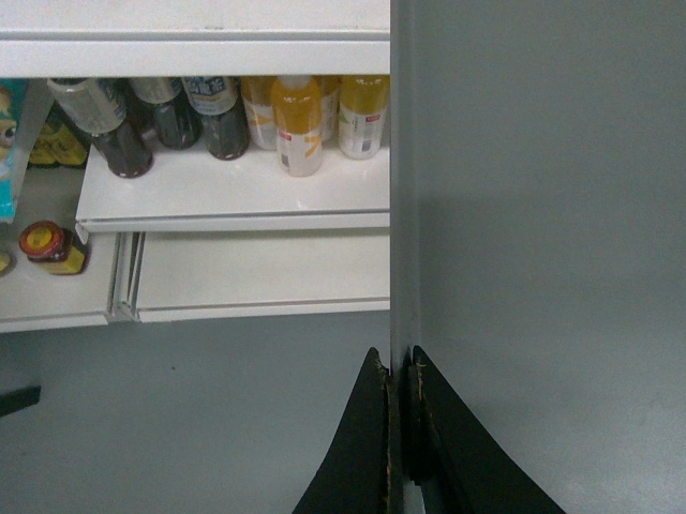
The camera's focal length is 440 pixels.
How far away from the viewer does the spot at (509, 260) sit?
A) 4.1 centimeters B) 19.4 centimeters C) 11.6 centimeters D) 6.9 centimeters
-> C
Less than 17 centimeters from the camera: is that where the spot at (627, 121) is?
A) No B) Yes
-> B
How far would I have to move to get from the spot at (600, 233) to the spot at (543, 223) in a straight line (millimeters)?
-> 17 millimeters
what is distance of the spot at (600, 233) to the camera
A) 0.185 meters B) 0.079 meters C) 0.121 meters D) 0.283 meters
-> C
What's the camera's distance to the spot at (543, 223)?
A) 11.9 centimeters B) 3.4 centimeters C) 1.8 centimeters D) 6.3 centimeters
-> A
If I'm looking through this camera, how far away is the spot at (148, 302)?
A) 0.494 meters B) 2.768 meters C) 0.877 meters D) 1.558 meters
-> C
